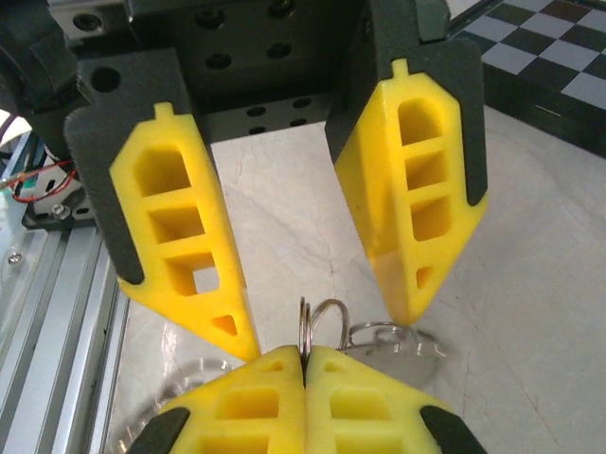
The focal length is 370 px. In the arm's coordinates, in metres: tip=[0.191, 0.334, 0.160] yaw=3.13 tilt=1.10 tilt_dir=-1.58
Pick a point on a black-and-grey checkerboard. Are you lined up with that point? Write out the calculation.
Black-and-grey checkerboard: pixel (545, 42)
Spot straight below the gripper: (308, 445)
Gap right in the image ≈ 0.243 m
Gap up in the image ≈ 0.338 m
Image right, in the arm's axes = (cos(yaw), sin(yaw)) = (cos(3.13), sin(3.13)) = (-1.000, 0.012)
Image up, in the arm's axes = (-sin(yaw), cos(yaw)) = (-0.012, -1.000)
Move = gap right * image right + gap up * image up = 0.243 * (-1.000, 0.012) + 0.338 * (-0.012, -1.000) = (-0.247, -0.335) m
Goal = tip + move = (0.191, 0.334) + (-0.247, -0.335) = (-0.056, -0.001) m
Distance to move = sqrt((-0.247)^2 + (-0.335)^2) = 0.416 m
Lined up (within 0.02 m)? 0.416 >= 0.02, so no
